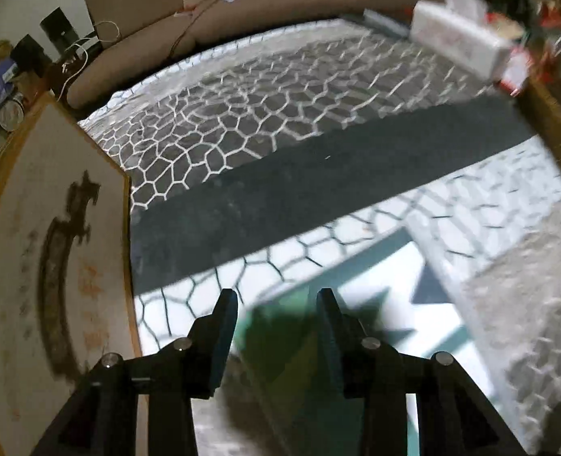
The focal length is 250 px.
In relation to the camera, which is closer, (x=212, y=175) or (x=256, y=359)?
(x=256, y=359)

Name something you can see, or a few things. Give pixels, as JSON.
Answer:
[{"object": "white tissue box", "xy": [461, 39]}, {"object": "beige sofa", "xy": [206, 18]}]

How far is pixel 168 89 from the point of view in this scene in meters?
0.360

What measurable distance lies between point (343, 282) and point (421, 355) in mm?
82

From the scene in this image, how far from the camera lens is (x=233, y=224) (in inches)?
8.37

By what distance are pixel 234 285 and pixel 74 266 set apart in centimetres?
12.7

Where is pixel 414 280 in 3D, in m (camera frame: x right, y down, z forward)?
(0.100, 0.039, 0.165)

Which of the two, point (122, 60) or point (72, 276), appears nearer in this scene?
point (72, 276)

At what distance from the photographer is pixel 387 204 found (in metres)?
0.196

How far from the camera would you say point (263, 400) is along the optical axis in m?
0.145

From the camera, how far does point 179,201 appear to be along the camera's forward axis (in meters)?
0.236

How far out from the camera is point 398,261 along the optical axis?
174 mm

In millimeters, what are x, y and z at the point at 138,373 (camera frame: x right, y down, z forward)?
(-50, 51, 67)

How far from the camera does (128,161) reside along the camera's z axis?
287mm

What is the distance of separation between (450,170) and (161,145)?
1.101ft

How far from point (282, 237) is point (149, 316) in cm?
13.6

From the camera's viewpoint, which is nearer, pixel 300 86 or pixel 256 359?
pixel 256 359

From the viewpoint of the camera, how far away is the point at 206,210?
0.224 meters
